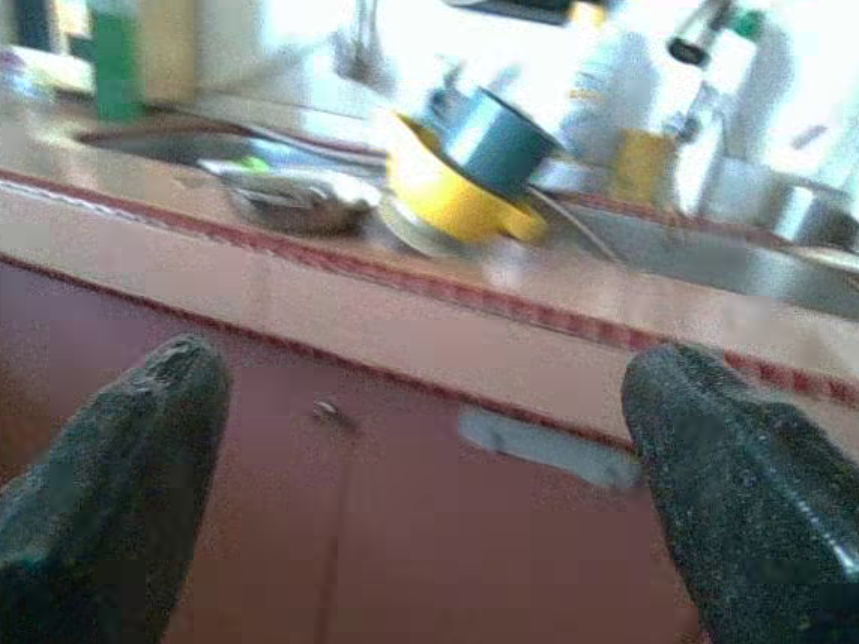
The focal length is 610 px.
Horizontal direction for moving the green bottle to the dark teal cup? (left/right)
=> Right.
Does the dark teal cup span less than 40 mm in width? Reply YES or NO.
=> NO.
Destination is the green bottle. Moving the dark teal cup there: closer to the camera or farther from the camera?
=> Farther.
